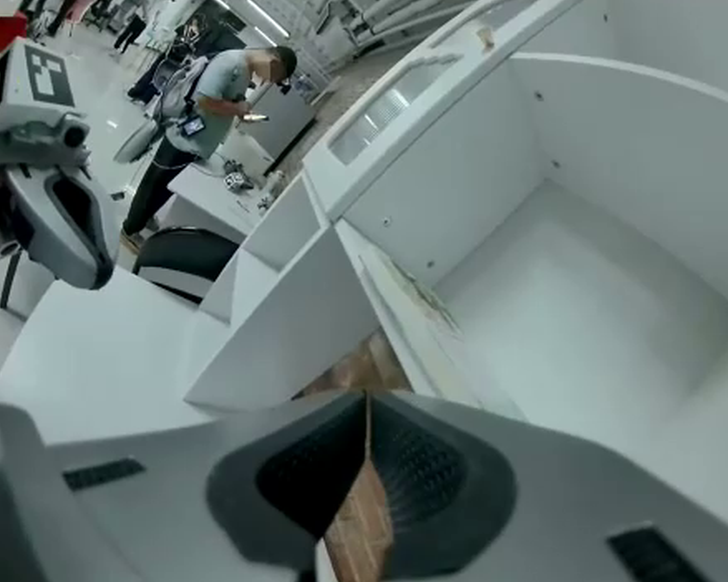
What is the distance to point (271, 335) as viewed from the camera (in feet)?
1.35

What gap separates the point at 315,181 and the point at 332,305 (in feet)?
0.66

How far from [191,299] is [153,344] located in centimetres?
19.3

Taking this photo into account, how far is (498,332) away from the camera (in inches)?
13.64

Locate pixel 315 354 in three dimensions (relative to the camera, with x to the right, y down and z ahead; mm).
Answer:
(-94, 125, 485)

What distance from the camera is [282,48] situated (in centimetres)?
99.3

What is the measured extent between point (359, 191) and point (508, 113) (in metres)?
0.24

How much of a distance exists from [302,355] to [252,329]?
124 mm

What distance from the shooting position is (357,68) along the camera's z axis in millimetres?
2045

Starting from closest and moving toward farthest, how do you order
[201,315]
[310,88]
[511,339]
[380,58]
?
[511,339] → [201,315] → [380,58] → [310,88]

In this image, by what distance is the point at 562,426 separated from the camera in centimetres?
24.1

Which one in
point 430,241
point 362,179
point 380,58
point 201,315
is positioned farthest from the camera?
point 380,58

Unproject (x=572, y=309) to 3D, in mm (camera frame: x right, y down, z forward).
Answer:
(282, 31, 282)

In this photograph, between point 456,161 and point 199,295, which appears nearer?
point 456,161

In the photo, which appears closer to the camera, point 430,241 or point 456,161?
point 456,161

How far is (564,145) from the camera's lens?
25.4 cm

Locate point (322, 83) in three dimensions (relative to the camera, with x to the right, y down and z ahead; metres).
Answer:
(-0.464, -2.266, 2.194)

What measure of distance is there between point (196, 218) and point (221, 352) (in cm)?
86.6

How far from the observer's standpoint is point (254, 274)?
1.739 ft

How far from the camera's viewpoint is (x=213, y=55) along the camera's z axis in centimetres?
87.2

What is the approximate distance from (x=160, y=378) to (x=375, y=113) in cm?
67.6

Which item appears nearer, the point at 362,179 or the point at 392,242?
the point at 362,179

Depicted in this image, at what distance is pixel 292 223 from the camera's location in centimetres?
55.7
